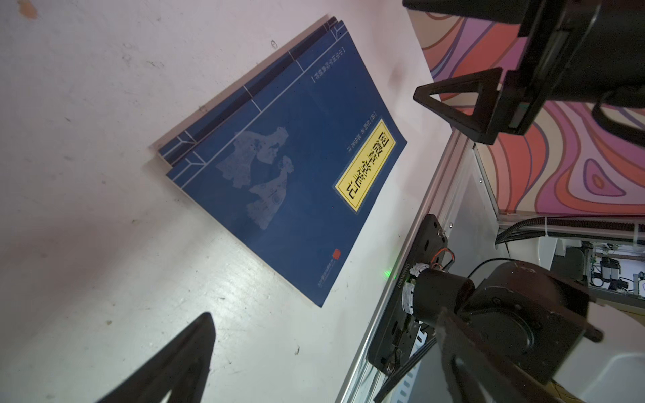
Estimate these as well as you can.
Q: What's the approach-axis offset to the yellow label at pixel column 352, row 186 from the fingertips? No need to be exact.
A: About 0.14 m.
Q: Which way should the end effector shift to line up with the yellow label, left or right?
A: That's right.
